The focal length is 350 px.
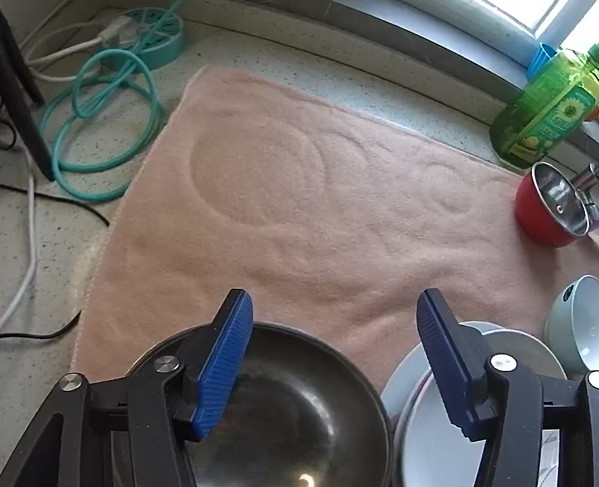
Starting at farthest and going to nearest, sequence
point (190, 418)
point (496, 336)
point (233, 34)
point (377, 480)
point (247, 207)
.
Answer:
point (233, 34)
point (247, 207)
point (496, 336)
point (377, 480)
point (190, 418)

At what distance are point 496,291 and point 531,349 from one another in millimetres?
82

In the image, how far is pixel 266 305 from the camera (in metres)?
0.234

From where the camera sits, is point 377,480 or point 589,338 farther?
point 589,338

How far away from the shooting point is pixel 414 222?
294 mm

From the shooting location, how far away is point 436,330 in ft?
0.306

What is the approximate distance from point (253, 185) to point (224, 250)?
60 mm

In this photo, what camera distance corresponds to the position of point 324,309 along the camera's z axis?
24.3 centimetres

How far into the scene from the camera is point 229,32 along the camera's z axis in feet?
1.290

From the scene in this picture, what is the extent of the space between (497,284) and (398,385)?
0.157 m

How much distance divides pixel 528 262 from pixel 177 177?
1.150 ft

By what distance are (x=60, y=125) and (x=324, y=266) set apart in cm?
29.1

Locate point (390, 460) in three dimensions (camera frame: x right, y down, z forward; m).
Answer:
(0.042, 0.113, 0.149)

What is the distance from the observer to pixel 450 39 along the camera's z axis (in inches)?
15.69

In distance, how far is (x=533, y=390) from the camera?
0.060m

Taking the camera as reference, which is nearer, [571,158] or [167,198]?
[167,198]

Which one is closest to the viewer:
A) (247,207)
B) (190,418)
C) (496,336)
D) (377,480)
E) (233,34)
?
(190,418)

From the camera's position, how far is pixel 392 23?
0.368 m

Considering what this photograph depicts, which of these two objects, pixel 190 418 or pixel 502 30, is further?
pixel 502 30

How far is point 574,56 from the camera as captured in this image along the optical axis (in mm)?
284

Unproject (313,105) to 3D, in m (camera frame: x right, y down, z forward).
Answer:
(0.012, -0.137, 0.326)

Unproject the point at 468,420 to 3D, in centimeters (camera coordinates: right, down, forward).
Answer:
(3.7, 4.2, 6.5)

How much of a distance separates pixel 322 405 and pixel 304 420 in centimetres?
1.4
